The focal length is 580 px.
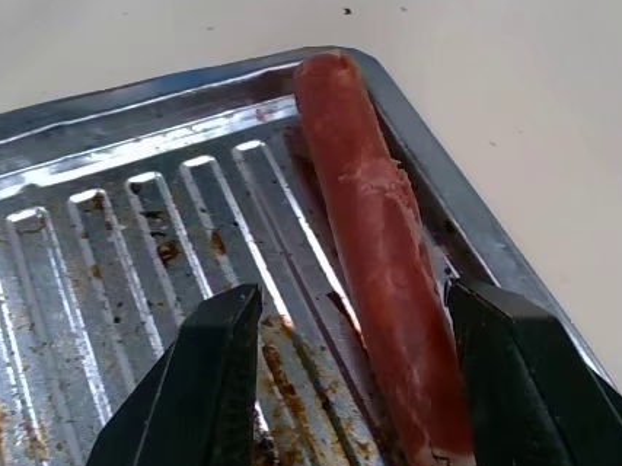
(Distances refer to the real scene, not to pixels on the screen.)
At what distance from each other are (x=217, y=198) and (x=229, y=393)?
77 mm

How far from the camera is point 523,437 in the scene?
65 mm

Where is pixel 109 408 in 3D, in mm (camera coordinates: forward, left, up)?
(111, 39, -34)

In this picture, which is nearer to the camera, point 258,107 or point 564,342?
point 564,342

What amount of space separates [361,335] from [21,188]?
8.6cm

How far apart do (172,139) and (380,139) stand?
0.175 feet

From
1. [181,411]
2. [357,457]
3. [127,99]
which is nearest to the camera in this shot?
[181,411]

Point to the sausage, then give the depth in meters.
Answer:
(379, 254), 0.112 meters

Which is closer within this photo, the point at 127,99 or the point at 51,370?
the point at 51,370

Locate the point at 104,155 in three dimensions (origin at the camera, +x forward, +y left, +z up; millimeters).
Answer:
(142, 50, 19)

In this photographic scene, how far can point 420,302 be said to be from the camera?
0.105 metres

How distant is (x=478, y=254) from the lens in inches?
5.08

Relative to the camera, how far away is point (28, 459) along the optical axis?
0.105 metres

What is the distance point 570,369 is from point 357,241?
5.6 cm

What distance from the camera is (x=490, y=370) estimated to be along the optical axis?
78 millimetres

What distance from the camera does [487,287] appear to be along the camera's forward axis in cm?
9.5

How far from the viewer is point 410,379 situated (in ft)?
0.328

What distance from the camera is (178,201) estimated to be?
139 millimetres
